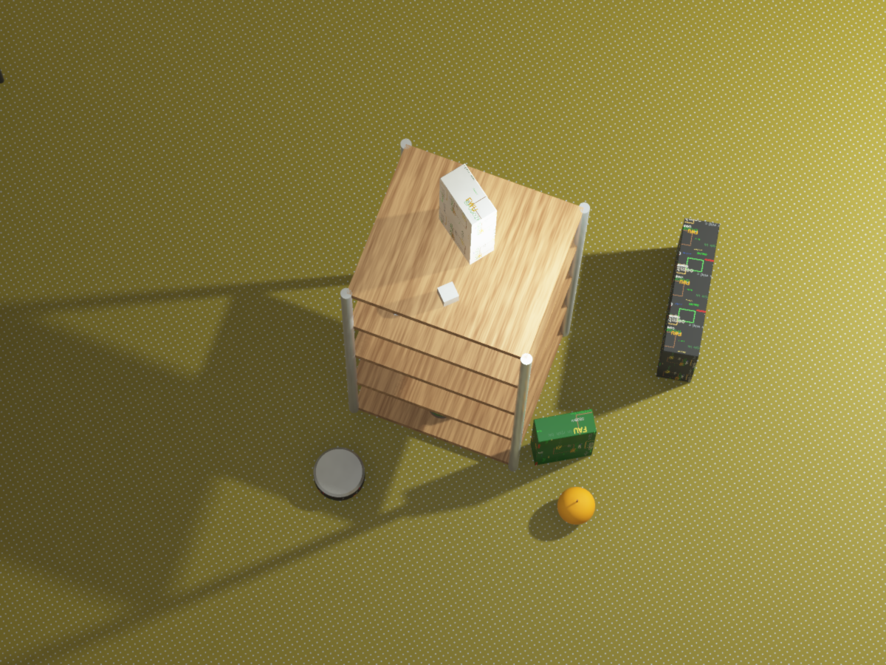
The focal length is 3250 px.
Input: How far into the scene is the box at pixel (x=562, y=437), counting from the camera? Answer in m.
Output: 5.26 m
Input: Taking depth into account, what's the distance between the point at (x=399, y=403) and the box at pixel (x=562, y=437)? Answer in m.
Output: 0.32 m
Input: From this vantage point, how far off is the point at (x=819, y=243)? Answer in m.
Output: 5.52 m
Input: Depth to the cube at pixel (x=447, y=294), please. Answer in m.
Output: 4.77 m
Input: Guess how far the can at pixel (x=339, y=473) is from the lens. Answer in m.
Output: 5.37 m
